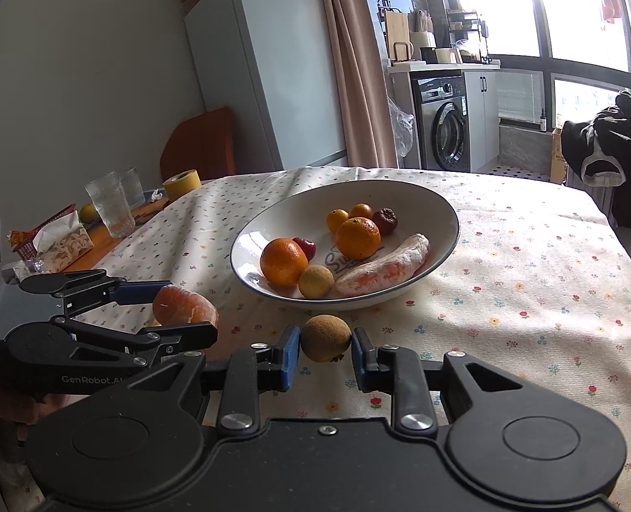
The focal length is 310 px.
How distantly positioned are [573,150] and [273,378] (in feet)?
3.816

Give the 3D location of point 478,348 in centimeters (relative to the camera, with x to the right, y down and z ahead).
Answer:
(10.6, 6.1, 17.5)

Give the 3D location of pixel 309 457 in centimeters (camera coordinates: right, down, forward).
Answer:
(-0.1, 3.7, 4.7)

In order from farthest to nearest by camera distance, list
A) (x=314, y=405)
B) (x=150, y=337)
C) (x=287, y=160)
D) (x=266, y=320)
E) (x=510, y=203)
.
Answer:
(x=287, y=160) > (x=510, y=203) > (x=266, y=320) > (x=314, y=405) > (x=150, y=337)

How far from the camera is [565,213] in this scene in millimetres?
269

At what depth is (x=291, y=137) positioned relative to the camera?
1066mm

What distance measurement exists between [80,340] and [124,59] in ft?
4.712

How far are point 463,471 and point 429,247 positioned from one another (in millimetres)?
219

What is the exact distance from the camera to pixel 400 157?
1.458 metres

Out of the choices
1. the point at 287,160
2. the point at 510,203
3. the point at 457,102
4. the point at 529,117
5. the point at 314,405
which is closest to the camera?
the point at 314,405

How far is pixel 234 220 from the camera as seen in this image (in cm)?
43.7

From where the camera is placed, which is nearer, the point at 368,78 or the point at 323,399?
the point at 323,399

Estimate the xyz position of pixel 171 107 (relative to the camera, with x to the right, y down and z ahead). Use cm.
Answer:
(-67.8, -69.3, 120.0)

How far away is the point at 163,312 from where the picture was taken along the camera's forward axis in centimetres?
20.3

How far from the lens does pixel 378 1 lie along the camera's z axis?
1.192 m

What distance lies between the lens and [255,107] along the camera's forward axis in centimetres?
100.8

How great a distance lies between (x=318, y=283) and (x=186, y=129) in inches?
50.84

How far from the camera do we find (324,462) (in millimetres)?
46

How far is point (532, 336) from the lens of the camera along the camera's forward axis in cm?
16.4

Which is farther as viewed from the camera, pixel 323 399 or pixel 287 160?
pixel 287 160

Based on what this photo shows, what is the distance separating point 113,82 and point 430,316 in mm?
1480

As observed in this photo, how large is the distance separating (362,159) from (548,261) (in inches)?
44.53
